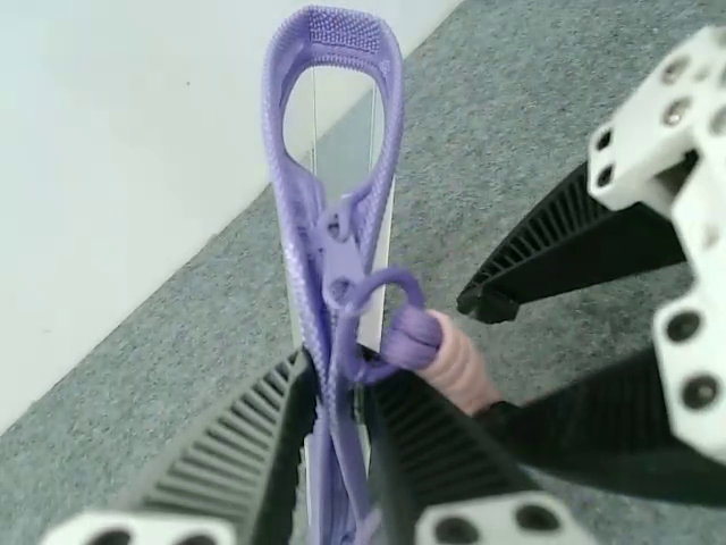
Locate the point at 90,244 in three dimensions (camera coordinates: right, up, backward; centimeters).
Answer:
(-23.8, 2.5, -45.2)

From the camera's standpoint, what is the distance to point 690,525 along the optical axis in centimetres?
20.2

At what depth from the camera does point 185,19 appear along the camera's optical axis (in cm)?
46.0

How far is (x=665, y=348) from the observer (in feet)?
0.26

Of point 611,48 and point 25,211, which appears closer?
point 25,211

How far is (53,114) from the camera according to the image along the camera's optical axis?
1.346 feet

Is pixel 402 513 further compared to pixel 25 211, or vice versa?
pixel 25 211

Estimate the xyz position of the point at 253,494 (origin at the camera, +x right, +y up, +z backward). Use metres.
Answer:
(-0.018, -0.036, -0.085)

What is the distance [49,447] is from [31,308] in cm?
11.7

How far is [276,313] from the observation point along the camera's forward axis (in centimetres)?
39.8

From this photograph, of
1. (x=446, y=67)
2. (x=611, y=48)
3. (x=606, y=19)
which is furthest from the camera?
(x=446, y=67)

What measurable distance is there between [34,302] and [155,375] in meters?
0.13

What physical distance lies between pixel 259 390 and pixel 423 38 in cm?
64.1

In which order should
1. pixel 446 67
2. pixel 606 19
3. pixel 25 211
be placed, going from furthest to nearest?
pixel 446 67 > pixel 606 19 > pixel 25 211

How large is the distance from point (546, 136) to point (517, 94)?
82 mm

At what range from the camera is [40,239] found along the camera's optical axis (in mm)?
425

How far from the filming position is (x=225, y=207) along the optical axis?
53.0 cm

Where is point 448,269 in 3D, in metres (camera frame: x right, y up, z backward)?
(0.061, 0.003, -0.355)

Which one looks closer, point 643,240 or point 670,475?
point 670,475

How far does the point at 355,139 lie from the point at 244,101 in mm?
119

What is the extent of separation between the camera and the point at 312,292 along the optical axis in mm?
126

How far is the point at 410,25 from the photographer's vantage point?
25.07 inches

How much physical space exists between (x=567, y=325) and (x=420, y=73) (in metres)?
0.41
